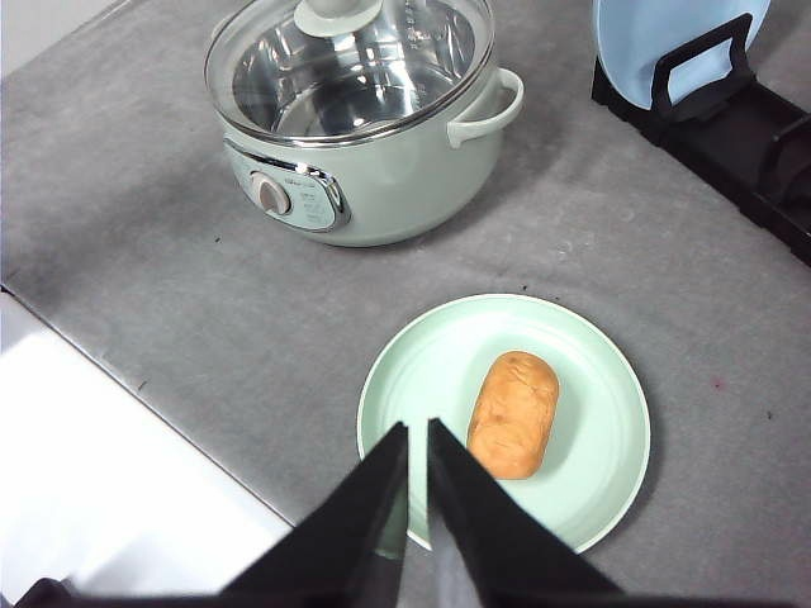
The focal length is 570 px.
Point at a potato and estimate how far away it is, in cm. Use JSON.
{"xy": [511, 423], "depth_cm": 36.3}
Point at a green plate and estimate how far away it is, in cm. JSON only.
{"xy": [428, 373], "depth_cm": 44.2}
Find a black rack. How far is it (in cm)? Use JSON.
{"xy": [733, 132], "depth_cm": 53.0}
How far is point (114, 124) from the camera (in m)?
0.68
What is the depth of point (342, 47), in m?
0.56
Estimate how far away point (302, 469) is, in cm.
42.3
